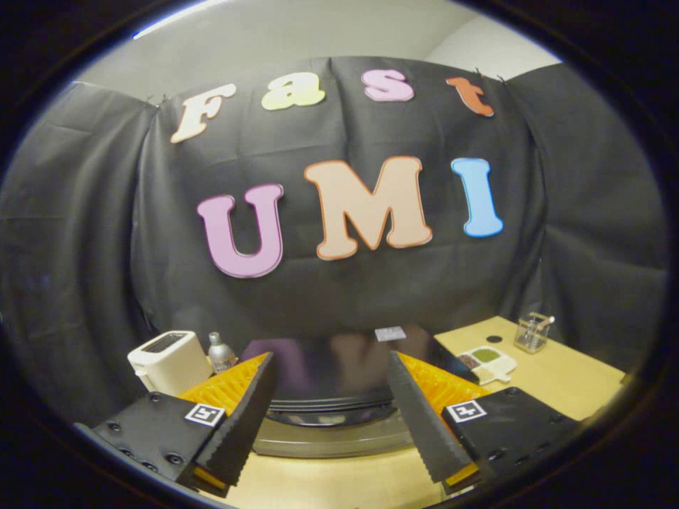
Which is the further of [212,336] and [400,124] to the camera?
[400,124]

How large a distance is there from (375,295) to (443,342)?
273 mm

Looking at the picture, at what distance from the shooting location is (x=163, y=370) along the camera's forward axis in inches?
12.69

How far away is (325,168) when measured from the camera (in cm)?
64.7

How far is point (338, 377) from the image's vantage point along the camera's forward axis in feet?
0.854

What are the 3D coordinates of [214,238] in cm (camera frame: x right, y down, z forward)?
(-40.8, -6.4, 68.2)

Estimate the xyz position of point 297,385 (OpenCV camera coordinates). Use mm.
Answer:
(-53, 189, 245)

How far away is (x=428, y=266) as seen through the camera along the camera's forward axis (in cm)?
67.1

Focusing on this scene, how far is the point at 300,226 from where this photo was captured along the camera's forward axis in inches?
26.25

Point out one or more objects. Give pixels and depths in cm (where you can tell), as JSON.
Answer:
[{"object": "toaster oven", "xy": [330, 428]}, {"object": "light wooden table", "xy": [556, 382]}, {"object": "clear glass cup", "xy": [532, 332]}, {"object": "small white tray", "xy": [486, 361], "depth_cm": 43.9}, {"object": "small silver bottle", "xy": [220, 351], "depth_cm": 44.4}, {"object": "white toaster", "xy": [169, 360], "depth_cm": 35.2}]

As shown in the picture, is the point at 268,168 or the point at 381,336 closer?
the point at 381,336

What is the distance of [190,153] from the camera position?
66.5 centimetres

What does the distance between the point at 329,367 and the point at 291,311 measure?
1.389ft

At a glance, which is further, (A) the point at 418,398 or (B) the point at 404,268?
(B) the point at 404,268

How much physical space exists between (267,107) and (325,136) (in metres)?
0.288

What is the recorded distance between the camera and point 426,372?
0.104 meters

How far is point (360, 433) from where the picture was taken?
0.910ft

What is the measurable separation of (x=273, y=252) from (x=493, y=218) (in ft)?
2.456
